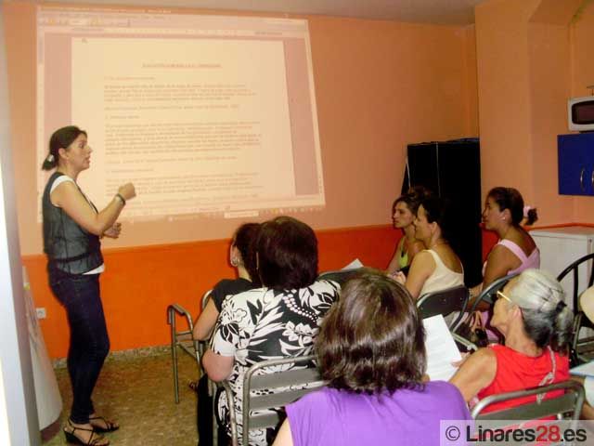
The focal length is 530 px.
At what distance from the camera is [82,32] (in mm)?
3682

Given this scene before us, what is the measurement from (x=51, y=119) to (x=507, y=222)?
3.02m

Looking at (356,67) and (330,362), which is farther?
(356,67)

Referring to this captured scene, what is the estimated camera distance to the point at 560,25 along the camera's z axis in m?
4.10

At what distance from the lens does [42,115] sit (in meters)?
3.61

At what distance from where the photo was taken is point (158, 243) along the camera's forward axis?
395cm

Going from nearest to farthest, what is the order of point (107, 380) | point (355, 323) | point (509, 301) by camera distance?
1. point (355, 323)
2. point (509, 301)
3. point (107, 380)

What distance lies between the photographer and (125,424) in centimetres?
291

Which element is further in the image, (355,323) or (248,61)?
(248,61)

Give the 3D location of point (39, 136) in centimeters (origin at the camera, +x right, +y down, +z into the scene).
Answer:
(-175, -59, 361)

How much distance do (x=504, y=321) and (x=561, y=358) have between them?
18cm

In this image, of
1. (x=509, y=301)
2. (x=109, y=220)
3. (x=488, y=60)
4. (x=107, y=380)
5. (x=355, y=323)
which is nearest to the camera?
(x=355, y=323)

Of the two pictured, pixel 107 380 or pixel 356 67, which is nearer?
pixel 107 380

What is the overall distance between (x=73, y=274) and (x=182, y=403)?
1.09 m

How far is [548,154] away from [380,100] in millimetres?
1437

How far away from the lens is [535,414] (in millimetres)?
1338

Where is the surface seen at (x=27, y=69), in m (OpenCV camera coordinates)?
(-1.81, -1.03, 3.58)

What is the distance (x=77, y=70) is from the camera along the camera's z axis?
366 centimetres

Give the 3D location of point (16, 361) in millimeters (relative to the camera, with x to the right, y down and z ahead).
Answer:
(-294, 146, 559)

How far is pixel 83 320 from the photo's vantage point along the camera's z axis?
2.55 metres

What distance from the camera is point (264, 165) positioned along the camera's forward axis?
417cm

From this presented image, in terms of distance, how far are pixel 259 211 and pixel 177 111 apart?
96 cm

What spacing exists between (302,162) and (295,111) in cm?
41
